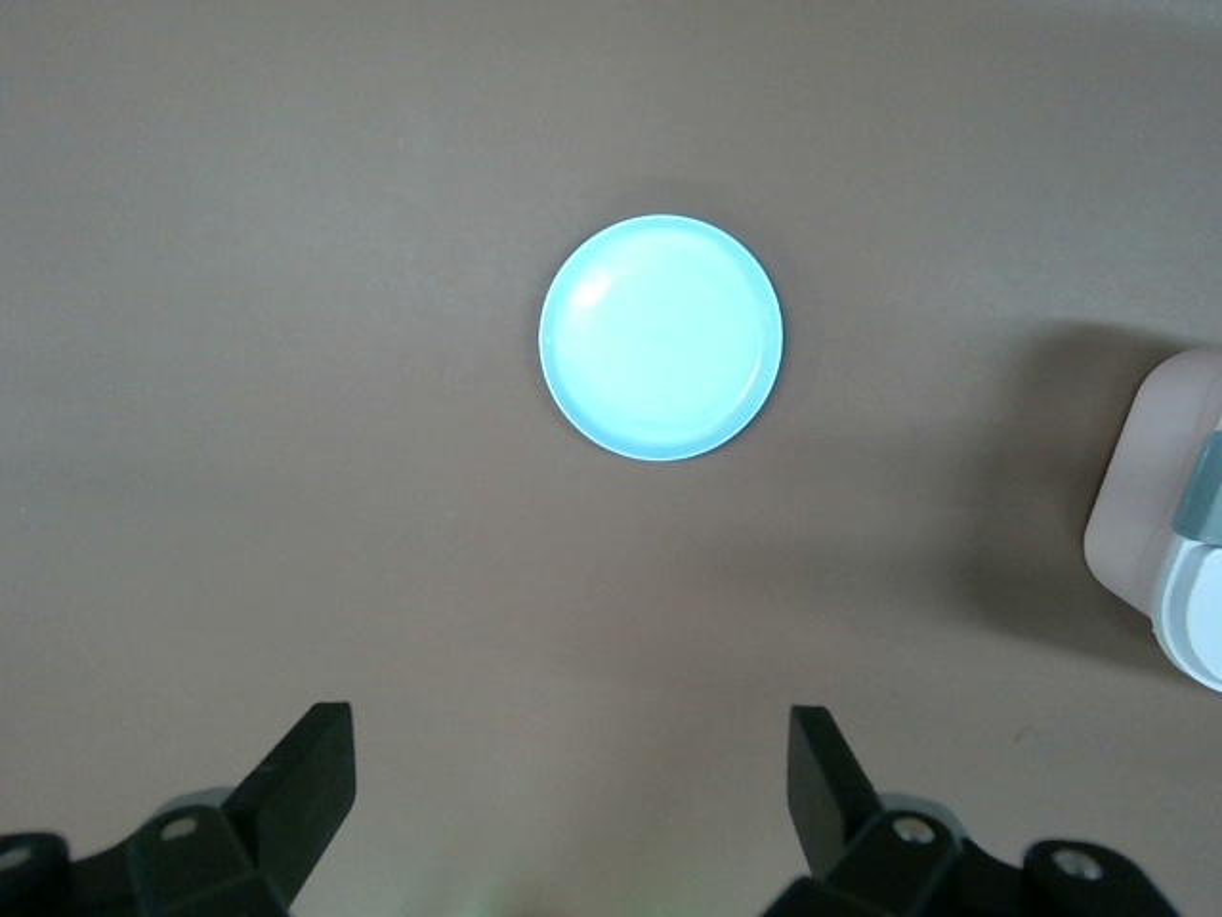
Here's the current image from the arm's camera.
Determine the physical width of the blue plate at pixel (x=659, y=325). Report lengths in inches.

7

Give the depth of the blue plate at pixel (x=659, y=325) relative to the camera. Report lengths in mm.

575

